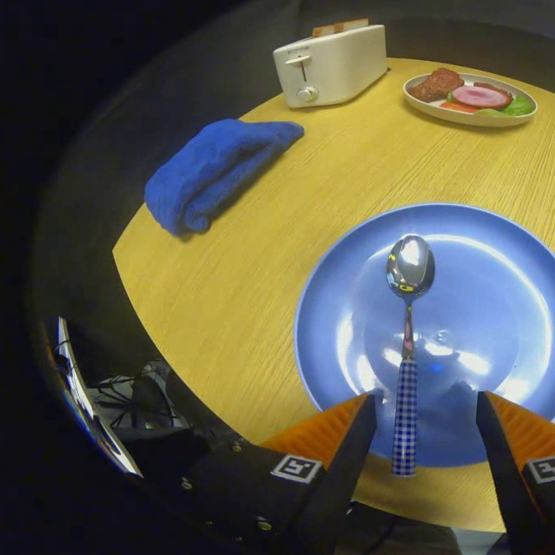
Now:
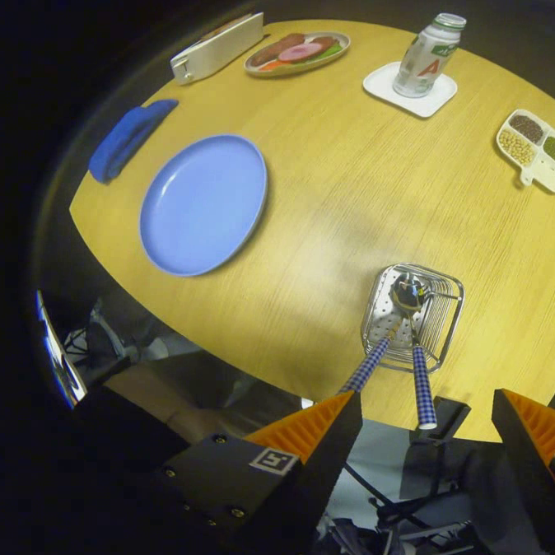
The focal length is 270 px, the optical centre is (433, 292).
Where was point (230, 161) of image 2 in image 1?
[481, 251]
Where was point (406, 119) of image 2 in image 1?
out of view
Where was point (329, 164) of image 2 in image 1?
out of view
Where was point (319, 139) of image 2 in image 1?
out of view
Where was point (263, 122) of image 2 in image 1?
[497, 193]
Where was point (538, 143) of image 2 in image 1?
out of view
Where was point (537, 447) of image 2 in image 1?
on the gripper
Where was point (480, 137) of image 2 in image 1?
out of view
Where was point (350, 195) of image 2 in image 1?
out of view
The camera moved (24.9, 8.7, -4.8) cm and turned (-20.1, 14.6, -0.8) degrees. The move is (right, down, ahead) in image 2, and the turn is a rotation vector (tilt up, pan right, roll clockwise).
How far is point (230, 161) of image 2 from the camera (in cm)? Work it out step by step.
Match in image 1: (481, 251)
Lens distortion: too large to triangulate
Estimated depth ≈ 23.1 cm
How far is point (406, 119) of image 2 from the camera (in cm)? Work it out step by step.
Match in image 1: out of view, so can't triangulate
Estimated depth ≈ 31.3 cm
